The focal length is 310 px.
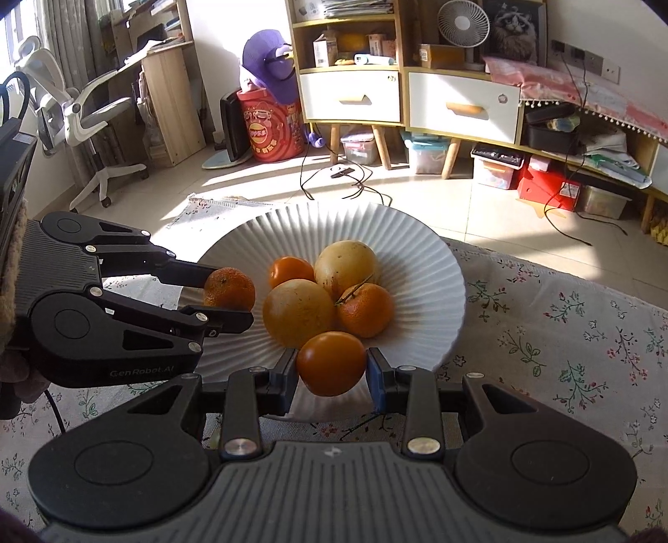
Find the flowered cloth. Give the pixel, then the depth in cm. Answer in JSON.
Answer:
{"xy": [564, 334], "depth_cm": 19.2}

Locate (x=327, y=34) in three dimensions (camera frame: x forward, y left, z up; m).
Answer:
(0.813, 0.012, 0.857)

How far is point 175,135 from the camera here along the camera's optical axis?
4.619 feet

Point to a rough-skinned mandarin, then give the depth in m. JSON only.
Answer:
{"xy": [230, 288], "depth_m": 0.189}

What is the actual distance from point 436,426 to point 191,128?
1.885 meters

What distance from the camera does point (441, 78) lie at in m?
0.731

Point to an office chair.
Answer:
(79, 113)

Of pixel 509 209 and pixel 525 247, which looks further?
pixel 509 209

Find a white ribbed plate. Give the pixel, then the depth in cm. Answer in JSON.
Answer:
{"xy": [430, 267], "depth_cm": 21.9}

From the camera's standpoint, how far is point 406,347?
0.180 m

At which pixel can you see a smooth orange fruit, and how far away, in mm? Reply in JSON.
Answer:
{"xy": [291, 272], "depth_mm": 228}

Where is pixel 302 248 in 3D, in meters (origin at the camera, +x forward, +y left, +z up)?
(0.267, 0.025, 0.031)

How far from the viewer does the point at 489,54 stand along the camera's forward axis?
739 mm

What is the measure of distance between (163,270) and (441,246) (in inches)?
7.72

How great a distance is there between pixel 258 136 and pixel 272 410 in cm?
130.4

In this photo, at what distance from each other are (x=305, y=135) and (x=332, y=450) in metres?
1.389

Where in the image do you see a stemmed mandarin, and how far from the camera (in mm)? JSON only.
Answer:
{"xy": [365, 309], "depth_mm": 187}

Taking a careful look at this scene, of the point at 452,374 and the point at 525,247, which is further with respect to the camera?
the point at 525,247

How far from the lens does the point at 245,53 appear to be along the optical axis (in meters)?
0.865

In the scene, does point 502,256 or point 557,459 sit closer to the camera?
point 557,459

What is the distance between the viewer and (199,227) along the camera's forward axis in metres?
0.342

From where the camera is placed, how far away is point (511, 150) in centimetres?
81.8

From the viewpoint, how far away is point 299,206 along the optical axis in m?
0.281
